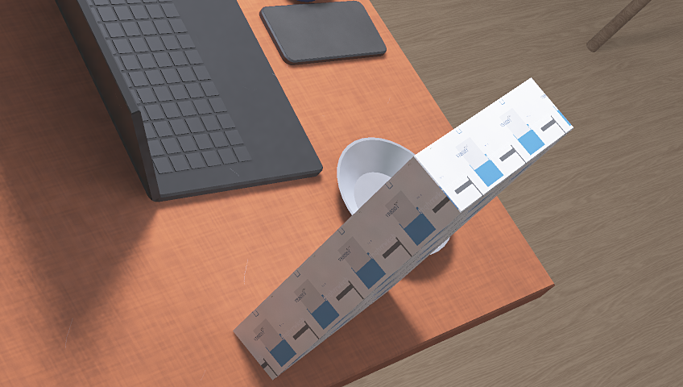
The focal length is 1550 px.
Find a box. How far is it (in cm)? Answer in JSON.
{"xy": [403, 225], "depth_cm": 121.8}
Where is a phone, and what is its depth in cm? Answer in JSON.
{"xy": [322, 32], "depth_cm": 165.8}
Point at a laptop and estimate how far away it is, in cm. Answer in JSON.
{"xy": [190, 95], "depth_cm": 149.1}
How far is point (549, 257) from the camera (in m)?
3.01
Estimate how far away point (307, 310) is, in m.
1.31
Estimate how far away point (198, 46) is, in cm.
153.5
